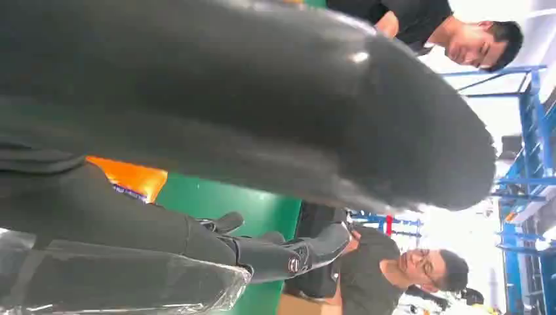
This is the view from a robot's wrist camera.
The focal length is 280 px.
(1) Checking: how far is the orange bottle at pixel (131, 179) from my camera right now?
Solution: 0.260 metres.
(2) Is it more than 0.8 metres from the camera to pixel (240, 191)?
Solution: Nope.
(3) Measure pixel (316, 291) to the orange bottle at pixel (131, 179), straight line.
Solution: 0.591 metres.
